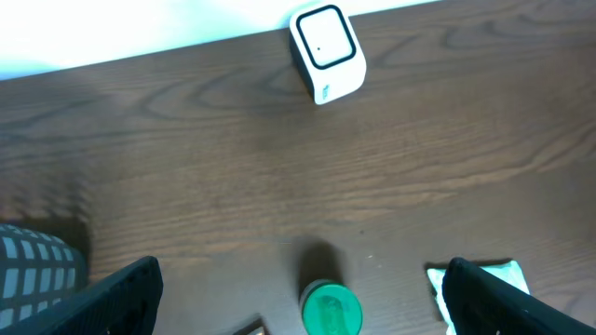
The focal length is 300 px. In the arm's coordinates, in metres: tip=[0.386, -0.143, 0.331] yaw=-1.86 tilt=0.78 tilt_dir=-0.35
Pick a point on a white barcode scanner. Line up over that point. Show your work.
White barcode scanner: pixel (326, 50)
Where the gripper would land: (283, 269)
Gap right in the picture ≈ 0.052 m
Gap up in the picture ≈ 0.301 m
Picture right, in the arm's axes = (cos(yaw), sin(yaw)) = (cos(-1.86), sin(-1.86)) = (-0.285, -0.958)
Picture up, in the arm's axes = (-sin(yaw), cos(yaw)) = (0.958, -0.285)
Move = gap right × picture right + gap up × picture up = 0.052 × (-0.285, -0.958) + 0.301 × (0.958, -0.285) = (0.274, -0.136) m
Goal = tip + move = (0.386, -0.143) + (0.274, -0.136) = (0.660, -0.279) m
Length of the move = √(0.274² + (-0.136)²) = 0.306 m
Lined up already (within 0.02 m)? 0.306 ≥ 0.02, so no
